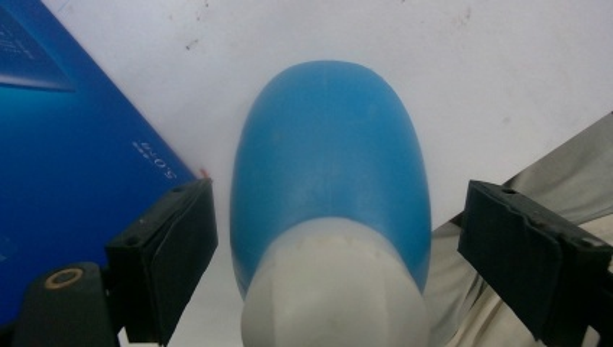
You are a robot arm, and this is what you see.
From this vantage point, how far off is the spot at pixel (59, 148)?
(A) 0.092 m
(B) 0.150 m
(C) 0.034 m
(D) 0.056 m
(B) 0.150 m
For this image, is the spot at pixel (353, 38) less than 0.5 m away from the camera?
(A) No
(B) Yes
(B) Yes
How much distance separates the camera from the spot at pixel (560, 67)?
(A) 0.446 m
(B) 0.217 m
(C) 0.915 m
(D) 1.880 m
(B) 0.217 m
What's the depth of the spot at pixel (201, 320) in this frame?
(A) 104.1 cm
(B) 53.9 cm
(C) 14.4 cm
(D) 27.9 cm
(D) 27.9 cm
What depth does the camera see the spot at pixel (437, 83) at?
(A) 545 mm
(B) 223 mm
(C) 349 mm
(B) 223 mm
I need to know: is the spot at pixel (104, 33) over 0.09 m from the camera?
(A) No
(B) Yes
(B) Yes
